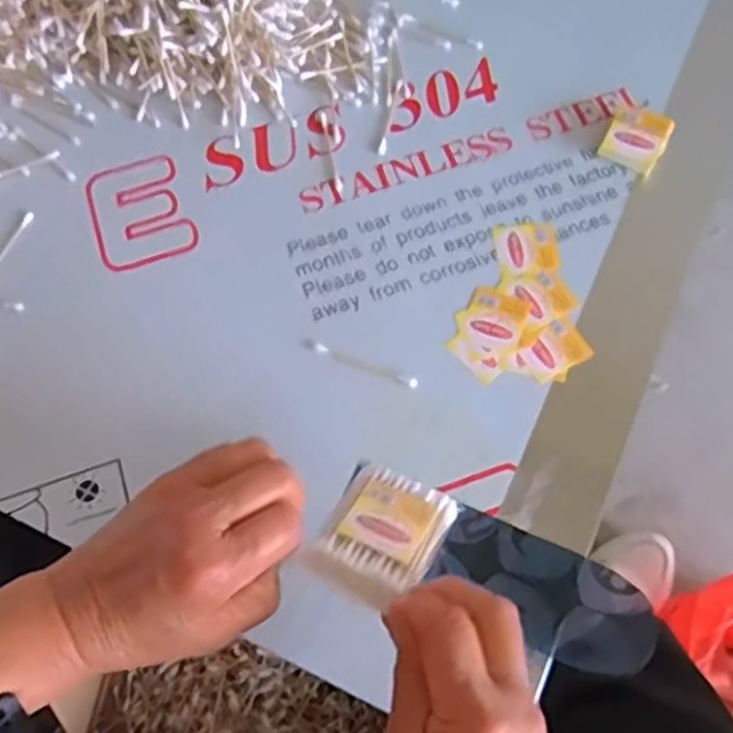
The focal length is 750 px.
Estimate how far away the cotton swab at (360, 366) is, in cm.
49.7
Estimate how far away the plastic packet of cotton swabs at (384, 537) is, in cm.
38.4
